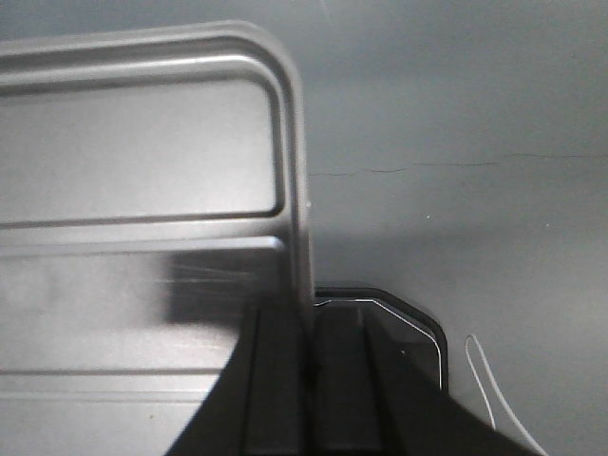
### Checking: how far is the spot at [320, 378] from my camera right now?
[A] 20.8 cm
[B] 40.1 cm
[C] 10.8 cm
C

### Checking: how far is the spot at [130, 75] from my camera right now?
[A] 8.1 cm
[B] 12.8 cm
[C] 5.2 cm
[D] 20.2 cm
B

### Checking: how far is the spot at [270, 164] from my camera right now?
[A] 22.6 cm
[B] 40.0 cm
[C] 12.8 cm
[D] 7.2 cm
C

